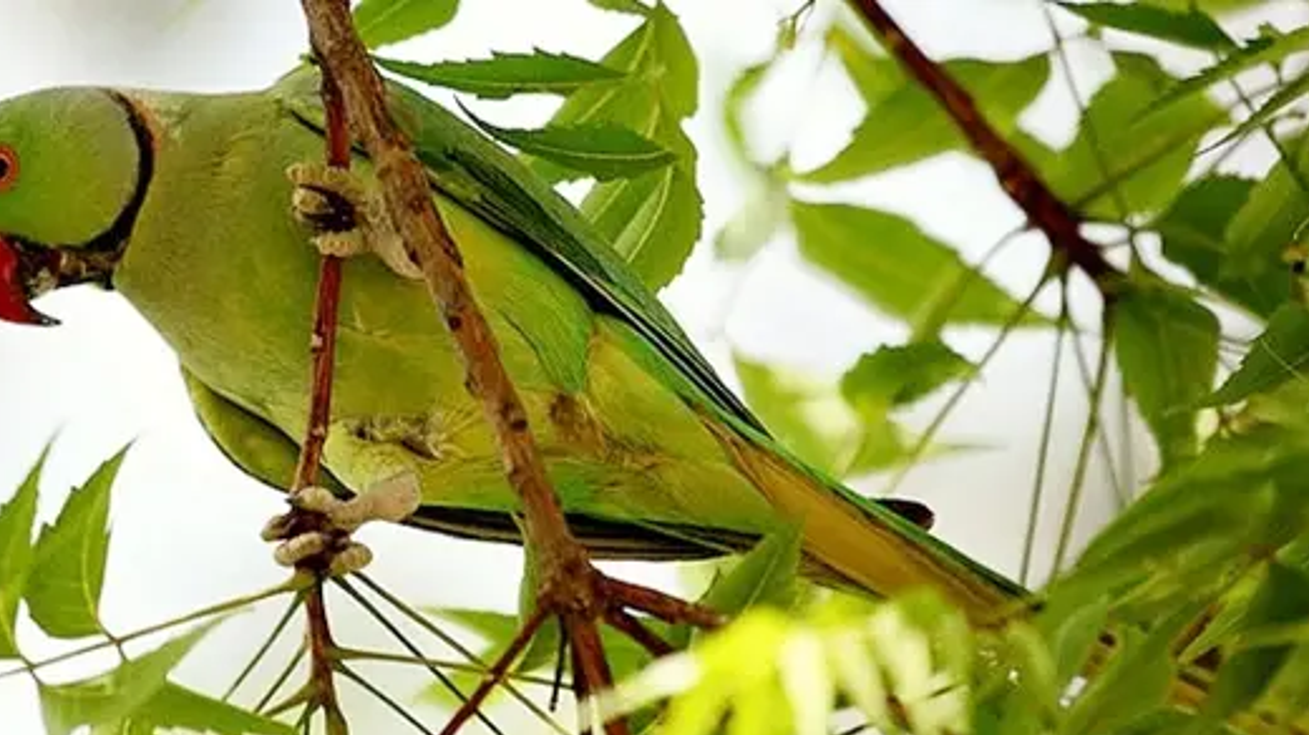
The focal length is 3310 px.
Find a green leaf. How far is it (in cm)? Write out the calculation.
Position in the image: (930, 122)
Edge pixels: (801, 177), (1048, 66)
Size in the image = √((1048 − 801)² + (177 − 66)²) = 271 px
Real size ≈ 5.5 cm
Distance from the camera = focal length × real size / size in the image = 3310 × 5.5 / 271 = 67.2 cm
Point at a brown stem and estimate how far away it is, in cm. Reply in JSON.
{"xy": [459, 718], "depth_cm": 52.1}
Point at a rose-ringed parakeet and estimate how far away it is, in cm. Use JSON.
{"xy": [398, 356], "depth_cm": 67.7}
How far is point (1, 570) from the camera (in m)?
0.505
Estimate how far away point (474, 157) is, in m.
0.689
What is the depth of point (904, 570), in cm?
67.6
